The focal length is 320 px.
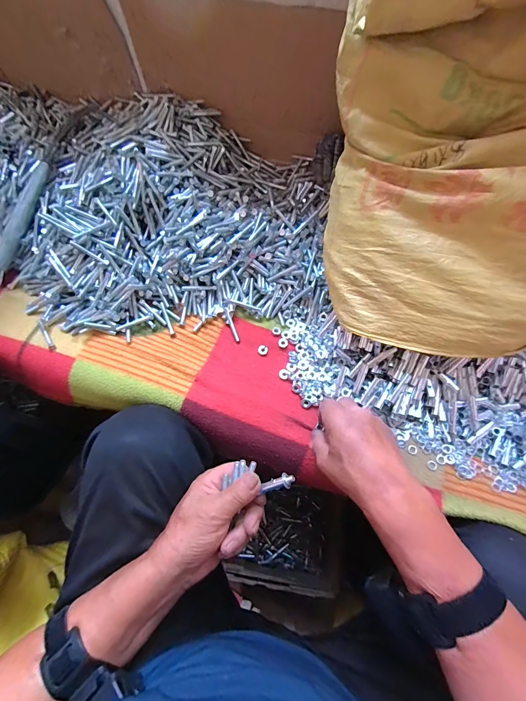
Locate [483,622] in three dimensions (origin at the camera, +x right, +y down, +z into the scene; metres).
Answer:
(0.168, 0.208, 0.244)

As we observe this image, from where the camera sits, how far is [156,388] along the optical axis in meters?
0.446

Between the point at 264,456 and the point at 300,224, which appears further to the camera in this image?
the point at 300,224

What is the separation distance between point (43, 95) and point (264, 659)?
908mm

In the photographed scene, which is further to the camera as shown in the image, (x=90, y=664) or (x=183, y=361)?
(x=183, y=361)

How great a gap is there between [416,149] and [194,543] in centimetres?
47.1

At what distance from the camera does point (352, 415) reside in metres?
0.357

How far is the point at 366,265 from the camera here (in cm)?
39.3

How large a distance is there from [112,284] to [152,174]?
0.586ft

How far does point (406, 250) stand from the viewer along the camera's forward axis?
36.9cm

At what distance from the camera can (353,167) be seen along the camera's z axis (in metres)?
0.394

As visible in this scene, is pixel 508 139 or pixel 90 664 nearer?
pixel 90 664

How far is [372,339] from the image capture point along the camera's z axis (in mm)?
419

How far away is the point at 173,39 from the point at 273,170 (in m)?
0.228

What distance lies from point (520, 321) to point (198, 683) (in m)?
0.485

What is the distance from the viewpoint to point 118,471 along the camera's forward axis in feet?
1.153

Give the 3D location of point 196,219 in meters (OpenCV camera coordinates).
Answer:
(-0.103, -0.202, 0.491)

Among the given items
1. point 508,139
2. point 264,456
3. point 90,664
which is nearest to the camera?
point 90,664

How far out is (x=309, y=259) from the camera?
50.1 centimetres

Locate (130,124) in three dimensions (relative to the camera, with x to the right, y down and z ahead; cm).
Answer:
(-21.5, -36.8, 51.9)

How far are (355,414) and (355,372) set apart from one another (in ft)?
0.354

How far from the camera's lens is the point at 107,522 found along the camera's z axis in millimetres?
344

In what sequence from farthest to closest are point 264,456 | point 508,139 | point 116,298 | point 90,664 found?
1. point 116,298
2. point 264,456
3. point 508,139
4. point 90,664
